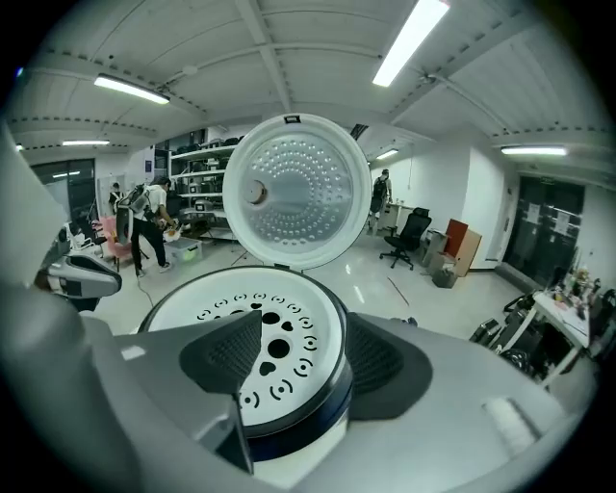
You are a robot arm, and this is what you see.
Operator: How far into the scene is the spot at pixel (373, 122), counting from the camera? A rough figure will do.
Robot: about 2.3 m
Operator: Give the 3D distance separating the spot at pixel (327, 125) and the spot at pixel (421, 232). A rough figure will do.
Robot: about 2.9 m
Operator: Please tell me the depth of the spot at pixel (435, 211) as seen from the camera. A rough figure will do.
Robot: about 2.5 m
Operator: Find the distance between the spot at pixel (327, 125) and the camera. A rough figure will do.
Robot: about 0.2 m
Operator: How far away does the spot at pixel (369, 302) sit from the point where this was shot? A rough figure will do.
Robot: about 1.5 m
Operator: Guess how far the spot at pixel (350, 109) is from the lens. A rough figure will do.
Robot: about 2.2 m
